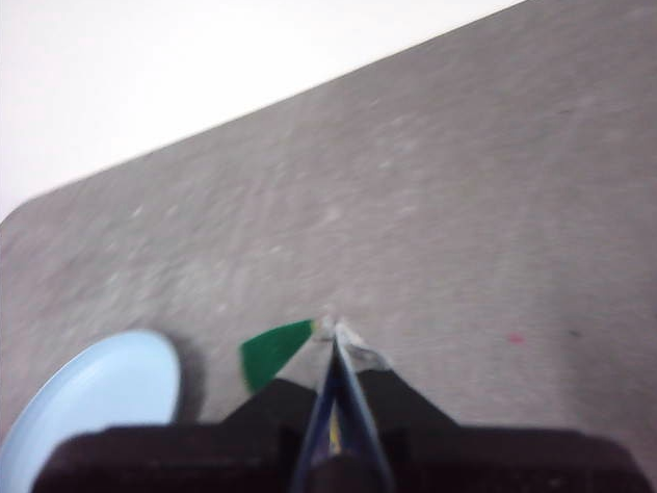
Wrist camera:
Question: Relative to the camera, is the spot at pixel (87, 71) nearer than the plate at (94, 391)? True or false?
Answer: False

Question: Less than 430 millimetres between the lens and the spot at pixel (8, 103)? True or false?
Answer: False

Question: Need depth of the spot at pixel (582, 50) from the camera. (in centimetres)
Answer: The spot at pixel (582, 50) sits about 51.7 centimetres away.

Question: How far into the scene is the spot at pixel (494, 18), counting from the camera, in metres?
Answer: 0.663 metres from the camera.

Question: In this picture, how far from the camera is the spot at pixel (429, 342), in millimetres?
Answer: The depth is 355 millimetres.

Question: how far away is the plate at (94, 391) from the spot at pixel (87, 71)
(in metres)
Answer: 0.577 metres

